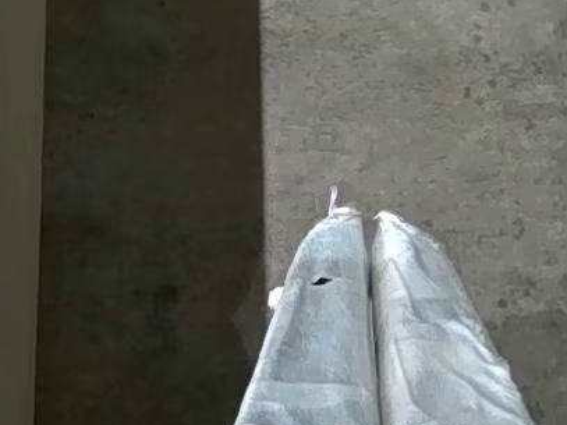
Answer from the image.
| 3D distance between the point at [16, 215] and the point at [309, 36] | 0.347 m |
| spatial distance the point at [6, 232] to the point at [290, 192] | 0.311 m |
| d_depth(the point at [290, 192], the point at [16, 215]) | 0.257 m |
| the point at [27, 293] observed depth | 0.444 m |
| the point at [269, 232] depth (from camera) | 0.652 m |
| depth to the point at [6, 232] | 0.374 m |
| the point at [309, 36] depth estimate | 0.692 m |
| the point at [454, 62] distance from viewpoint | 0.693 m |
